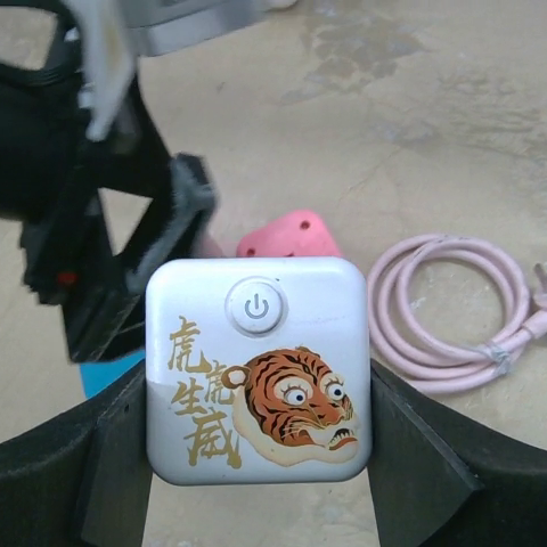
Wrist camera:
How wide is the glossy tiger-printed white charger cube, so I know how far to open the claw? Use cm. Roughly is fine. For the glossy tiger-printed white charger cube, the width is 5 cm.
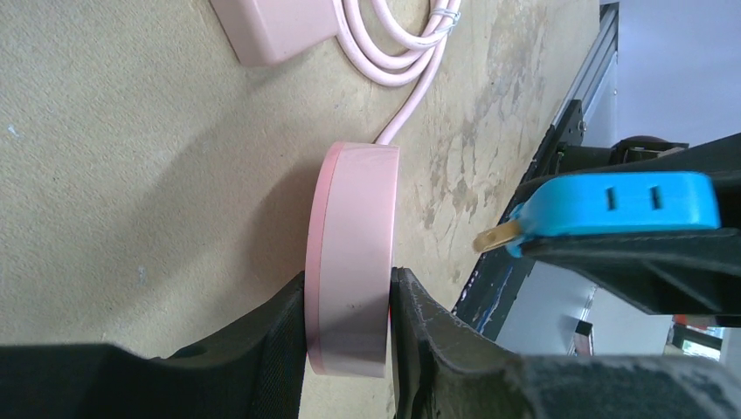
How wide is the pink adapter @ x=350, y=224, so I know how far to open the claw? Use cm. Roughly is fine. For the pink adapter @ x=350, y=224, the width is 3 cm.
